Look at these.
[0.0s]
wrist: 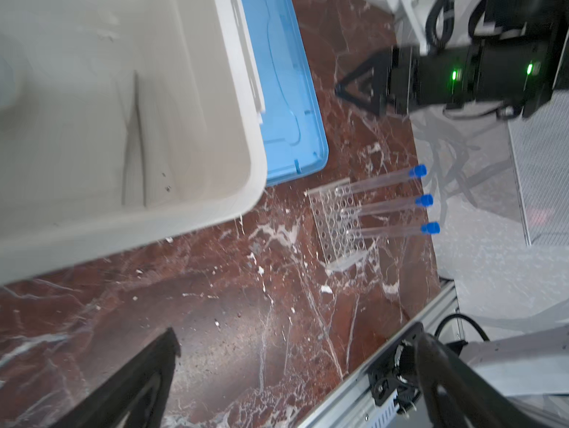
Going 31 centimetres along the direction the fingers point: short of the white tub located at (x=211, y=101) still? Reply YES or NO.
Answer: NO
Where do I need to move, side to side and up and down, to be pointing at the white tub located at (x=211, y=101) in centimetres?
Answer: left: 6.1 centimetres, then up: 7.0 centimetres
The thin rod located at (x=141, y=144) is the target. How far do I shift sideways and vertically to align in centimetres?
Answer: left: 16.9 centimetres, then up: 2.3 centimetres
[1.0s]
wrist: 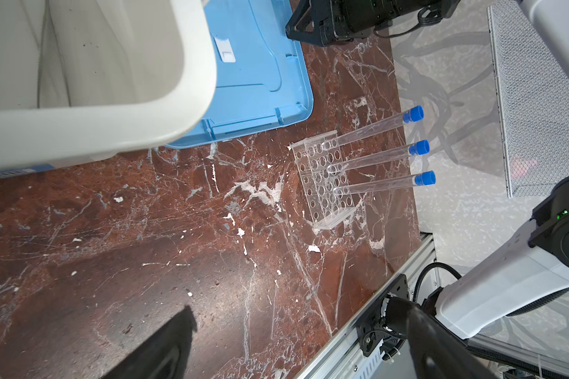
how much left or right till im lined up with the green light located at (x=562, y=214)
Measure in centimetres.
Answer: right: 27.4 centimetres
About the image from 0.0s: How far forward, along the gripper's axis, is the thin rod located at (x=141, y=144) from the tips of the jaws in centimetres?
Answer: ~21.7 centimetres
